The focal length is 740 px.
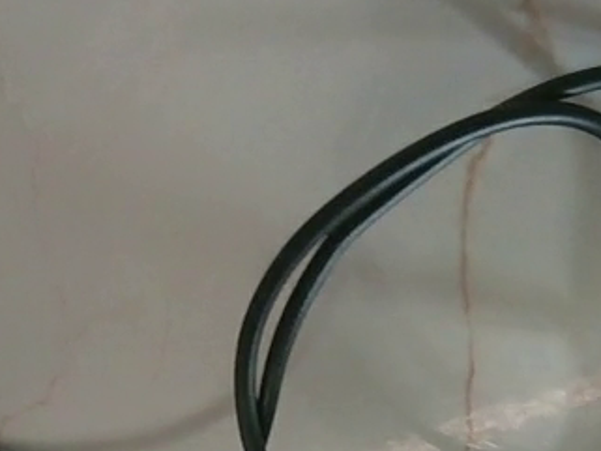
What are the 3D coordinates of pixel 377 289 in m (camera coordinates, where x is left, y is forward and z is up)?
(-0.013, 0.124, -0.011)

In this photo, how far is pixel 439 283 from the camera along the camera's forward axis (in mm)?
121

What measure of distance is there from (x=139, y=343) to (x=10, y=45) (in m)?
0.058

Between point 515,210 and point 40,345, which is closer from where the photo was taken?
point 515,210

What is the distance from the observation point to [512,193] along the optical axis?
4.45 inches

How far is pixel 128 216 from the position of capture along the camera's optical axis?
0.436ft

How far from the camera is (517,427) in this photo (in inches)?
4.93

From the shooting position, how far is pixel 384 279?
0.123 meters

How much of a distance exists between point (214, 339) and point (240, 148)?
0.037m

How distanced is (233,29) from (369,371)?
0.205 ft

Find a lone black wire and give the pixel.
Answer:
(470, 137)

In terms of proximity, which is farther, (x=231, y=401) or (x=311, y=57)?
(x=231, y=401)

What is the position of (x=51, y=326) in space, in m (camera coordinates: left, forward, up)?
(0.049, 0.146, -0.020)

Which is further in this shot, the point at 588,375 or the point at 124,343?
the point at 124,343

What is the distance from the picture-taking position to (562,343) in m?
0.118

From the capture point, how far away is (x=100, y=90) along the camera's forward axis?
127 millimetres

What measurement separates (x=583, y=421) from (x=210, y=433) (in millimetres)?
69

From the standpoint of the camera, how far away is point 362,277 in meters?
0.124

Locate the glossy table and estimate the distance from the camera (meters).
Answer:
(98, 87), 0.126 meters

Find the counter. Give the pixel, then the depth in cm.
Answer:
(98,30), 12.3 cm
